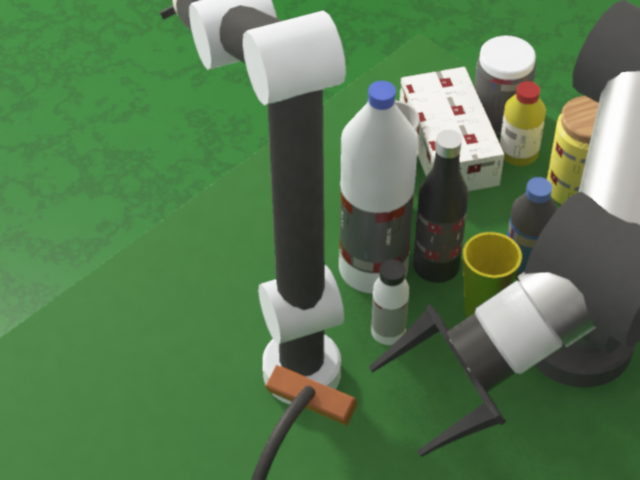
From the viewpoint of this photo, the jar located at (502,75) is 1.91 metres away.
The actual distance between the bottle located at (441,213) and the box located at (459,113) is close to 0.25 metres.
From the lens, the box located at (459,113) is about 1.94 metres away.
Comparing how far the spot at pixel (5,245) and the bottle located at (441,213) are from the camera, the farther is the spot at pixel (5,245).
